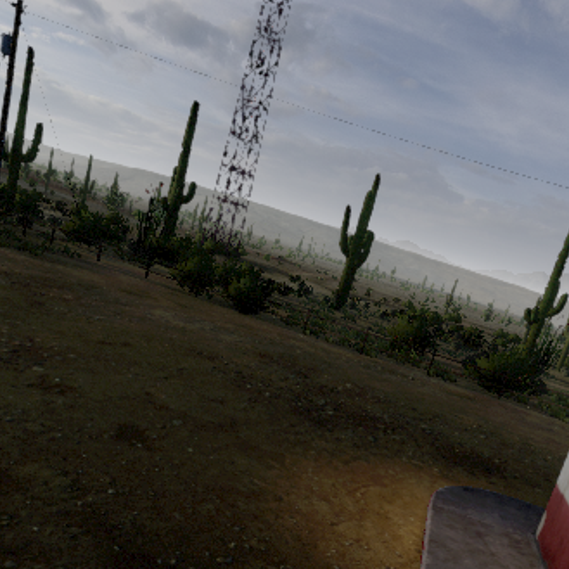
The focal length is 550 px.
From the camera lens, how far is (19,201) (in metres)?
36.9

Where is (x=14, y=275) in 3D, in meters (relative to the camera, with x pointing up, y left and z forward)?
(0.09, 7.40, 15.83)

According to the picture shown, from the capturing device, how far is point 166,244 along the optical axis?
33.9 metres

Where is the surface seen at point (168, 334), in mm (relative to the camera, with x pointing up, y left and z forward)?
(-1251, 2676, 12959)

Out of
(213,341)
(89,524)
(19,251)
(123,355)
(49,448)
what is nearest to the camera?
(89,524)

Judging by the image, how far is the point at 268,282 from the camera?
33544mm

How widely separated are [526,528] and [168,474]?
4.74 meters

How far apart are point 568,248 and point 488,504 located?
108 feet

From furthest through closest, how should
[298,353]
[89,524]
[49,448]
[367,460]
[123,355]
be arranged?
[298,353] → [123,355] → [367,460] → [49,448] → [89,524]

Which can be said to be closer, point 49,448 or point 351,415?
point 49,448

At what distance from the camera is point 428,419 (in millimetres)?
11524

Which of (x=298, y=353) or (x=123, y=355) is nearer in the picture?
(x=123, y=355)

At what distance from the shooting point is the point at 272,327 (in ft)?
67.0

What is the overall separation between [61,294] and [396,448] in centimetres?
992

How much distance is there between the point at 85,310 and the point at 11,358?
5.07 meters

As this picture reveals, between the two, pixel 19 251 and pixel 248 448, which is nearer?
pixel 248 448

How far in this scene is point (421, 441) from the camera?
31.4 ft

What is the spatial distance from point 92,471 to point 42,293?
9.78m

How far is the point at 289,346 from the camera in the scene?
16631 mm

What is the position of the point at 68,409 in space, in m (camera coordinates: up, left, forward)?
(-1.60, 2.72, 6.90)

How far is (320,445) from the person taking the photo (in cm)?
794

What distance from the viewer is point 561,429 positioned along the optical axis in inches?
610

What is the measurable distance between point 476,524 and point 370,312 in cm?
4568
